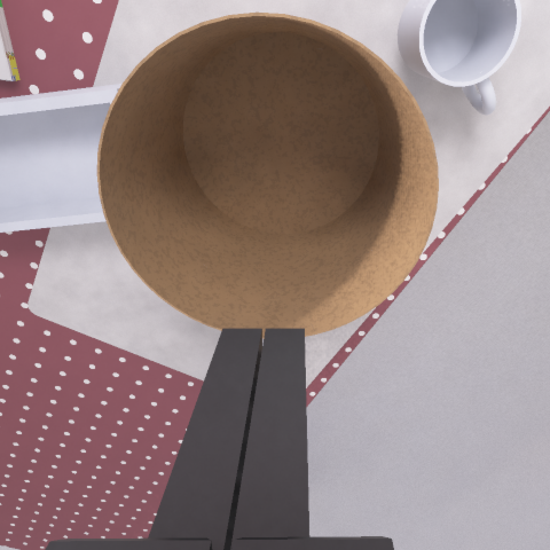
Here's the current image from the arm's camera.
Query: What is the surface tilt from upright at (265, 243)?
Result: 4 degrees
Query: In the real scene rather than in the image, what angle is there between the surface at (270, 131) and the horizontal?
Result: 0 degrees
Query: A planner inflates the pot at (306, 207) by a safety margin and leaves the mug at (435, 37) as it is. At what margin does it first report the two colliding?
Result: 1.3 inches
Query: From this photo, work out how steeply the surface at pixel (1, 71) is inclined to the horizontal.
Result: 1 degree
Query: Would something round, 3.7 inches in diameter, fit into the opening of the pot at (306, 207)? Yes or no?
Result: yes
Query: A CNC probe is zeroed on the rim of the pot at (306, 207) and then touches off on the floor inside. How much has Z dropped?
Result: 6.5 inches
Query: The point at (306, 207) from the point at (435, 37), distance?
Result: 7.5 inches
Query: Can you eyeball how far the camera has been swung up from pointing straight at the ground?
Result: 32 degrees
